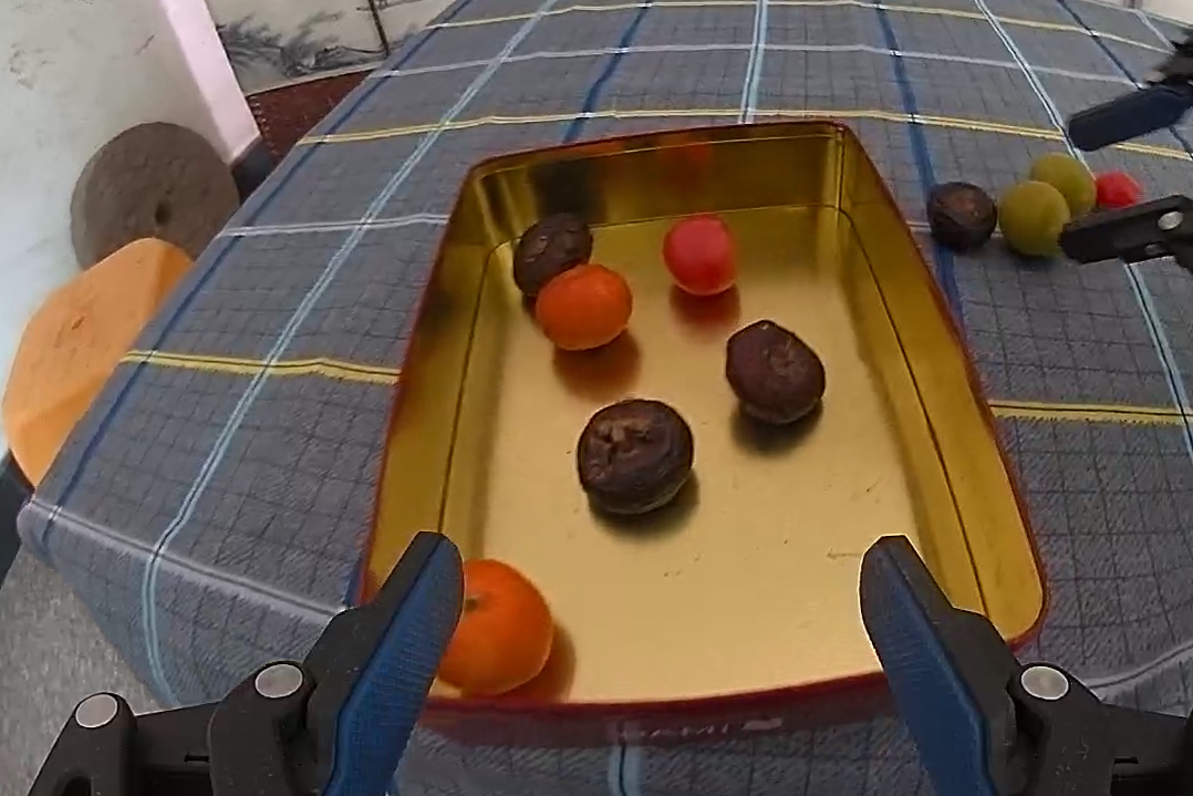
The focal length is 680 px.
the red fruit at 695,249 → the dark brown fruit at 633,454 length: 98 millimetres.
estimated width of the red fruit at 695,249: 29 millimetres.
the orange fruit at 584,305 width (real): 36 millimetres.
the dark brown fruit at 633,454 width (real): 37 millimetres.
